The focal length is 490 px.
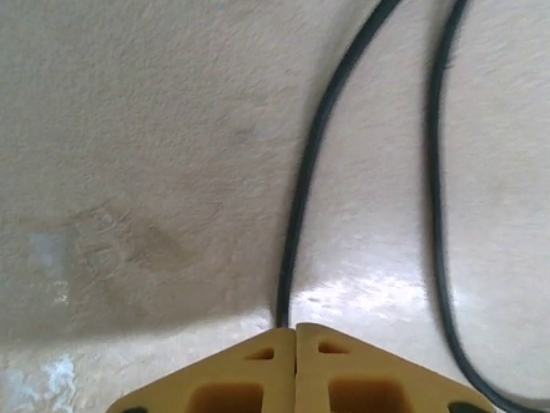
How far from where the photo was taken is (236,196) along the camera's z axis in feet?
0.321

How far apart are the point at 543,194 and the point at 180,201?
8.2cm

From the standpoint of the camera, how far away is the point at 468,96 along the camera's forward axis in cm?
9.9

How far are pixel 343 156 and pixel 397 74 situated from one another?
2.0cm

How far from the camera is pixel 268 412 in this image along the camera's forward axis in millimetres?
65

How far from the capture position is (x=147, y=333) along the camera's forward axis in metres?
0.105

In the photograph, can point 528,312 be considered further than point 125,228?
Yes

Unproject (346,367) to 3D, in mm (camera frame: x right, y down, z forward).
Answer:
(11, 24, 75)

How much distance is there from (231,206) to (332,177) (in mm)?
21

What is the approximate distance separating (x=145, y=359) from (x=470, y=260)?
7.6 cm

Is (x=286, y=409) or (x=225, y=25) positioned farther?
(x=225, y=25)

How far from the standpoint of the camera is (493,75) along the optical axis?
99 millimetres

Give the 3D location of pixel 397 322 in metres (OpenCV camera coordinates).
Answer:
(0.029, 0.027, 0.115)

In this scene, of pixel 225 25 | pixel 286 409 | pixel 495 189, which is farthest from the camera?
pixel 495 189

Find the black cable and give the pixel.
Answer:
(307, 161)

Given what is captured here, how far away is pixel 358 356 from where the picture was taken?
0.259 feet

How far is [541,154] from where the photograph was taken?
10.7 cm

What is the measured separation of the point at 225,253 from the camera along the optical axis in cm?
10.2
